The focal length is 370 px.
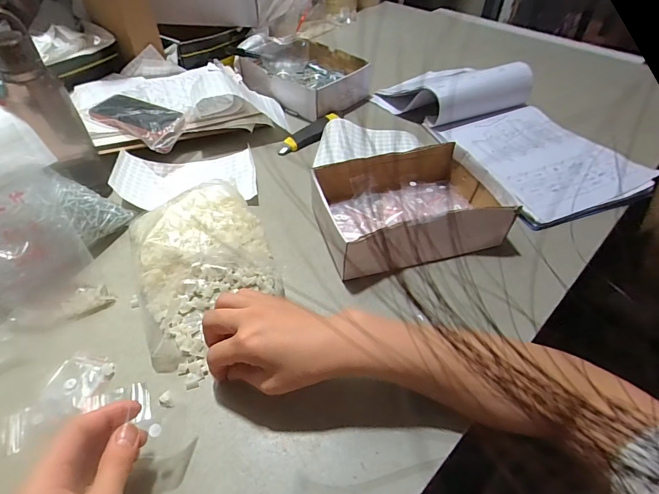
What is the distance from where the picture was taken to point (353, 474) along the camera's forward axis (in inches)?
12.82

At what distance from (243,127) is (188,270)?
1.073 ft

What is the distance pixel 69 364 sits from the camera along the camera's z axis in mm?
378

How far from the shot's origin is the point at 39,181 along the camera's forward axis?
1.437 feet

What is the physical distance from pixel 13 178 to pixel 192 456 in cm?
37.6

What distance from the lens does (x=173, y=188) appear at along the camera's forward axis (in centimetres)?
58.5

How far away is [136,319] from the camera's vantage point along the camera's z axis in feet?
1.358

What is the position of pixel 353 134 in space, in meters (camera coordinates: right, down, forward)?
(0.037, -0.188, 0.631)

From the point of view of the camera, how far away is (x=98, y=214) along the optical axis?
47.8 cm

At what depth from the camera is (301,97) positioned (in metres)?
0.703

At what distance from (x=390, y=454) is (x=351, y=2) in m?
1.238

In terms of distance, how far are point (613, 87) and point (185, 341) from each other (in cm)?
102.0

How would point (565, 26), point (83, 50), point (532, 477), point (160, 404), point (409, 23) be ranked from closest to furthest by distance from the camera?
point (160, 404)
point (532, 477)
point (83, 50)
point (409, 23)
point (565, 26)

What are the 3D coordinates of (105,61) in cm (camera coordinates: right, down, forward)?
(-44.7, -36.9, 71.7)

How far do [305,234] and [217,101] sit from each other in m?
0.354

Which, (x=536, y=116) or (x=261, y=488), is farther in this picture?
(x=536, y=116)

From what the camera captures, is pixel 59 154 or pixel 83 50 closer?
pixel 59 154

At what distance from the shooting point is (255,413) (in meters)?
0.351

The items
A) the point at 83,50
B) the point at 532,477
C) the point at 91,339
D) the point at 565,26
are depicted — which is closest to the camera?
the point at 91,339

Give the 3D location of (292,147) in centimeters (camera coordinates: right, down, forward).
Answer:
(-6.7, -17.3, 65.1)

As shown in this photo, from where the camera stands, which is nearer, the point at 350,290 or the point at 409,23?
the point at 350,290

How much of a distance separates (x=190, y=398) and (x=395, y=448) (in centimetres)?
19.9

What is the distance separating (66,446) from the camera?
0.829 ft
